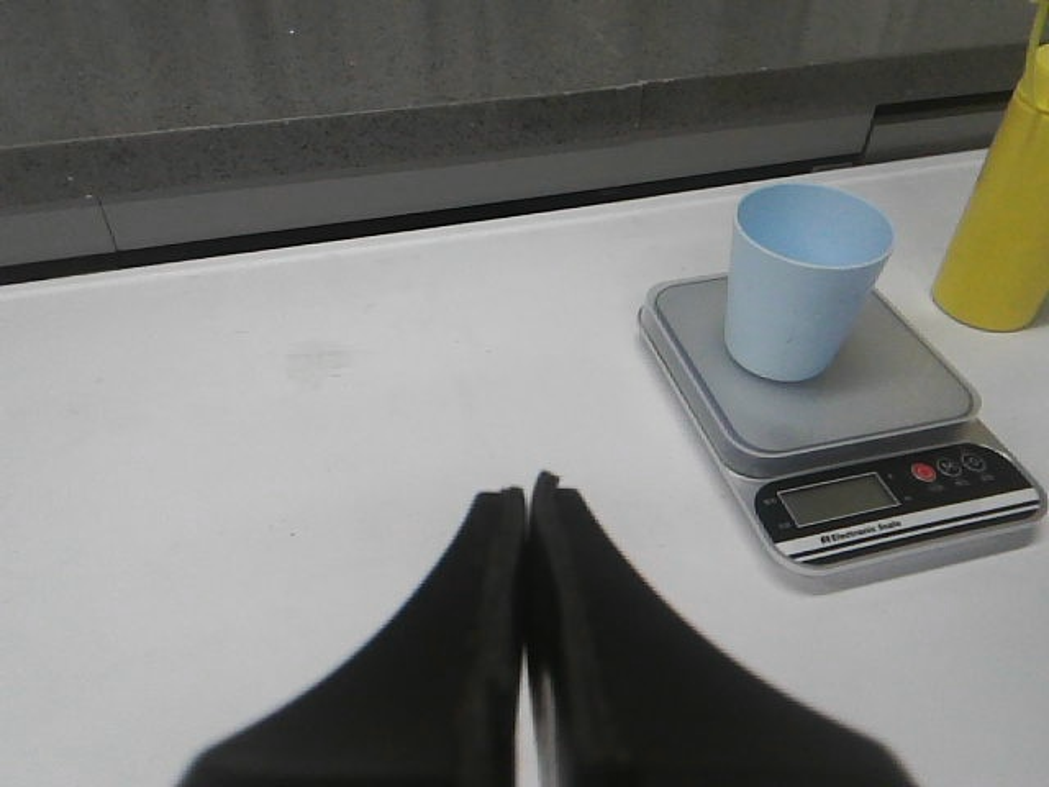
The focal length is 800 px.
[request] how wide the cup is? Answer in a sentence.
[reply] The cup has a width of 6.5 centimetres.
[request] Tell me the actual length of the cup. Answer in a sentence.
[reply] At full length, the cup measures close to 10.2 centimetres.
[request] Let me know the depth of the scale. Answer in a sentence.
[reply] The camera sees the scale at a depth of 40.5 centimetres.
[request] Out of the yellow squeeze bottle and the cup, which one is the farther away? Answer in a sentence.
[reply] Between the yellow squeeze bottle and the cup, the one lying at greater depth is the yellow squeeze bottle.
